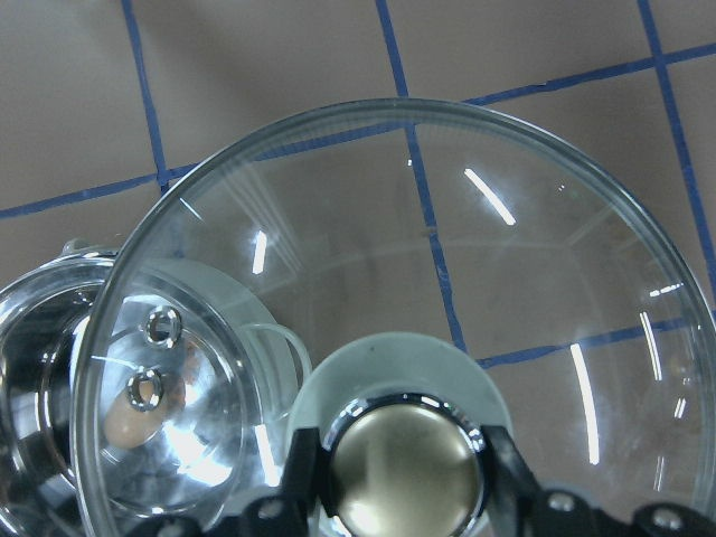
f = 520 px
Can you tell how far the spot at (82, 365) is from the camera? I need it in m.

0.196 meters.

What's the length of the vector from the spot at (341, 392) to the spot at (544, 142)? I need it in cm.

11.8 centimeters.

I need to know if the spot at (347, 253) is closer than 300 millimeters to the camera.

No.

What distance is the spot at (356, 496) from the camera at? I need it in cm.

13.6 centimeters.

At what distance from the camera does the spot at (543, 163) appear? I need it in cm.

19.9 centimeters.

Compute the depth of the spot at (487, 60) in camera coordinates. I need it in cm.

48.1 centimeters.

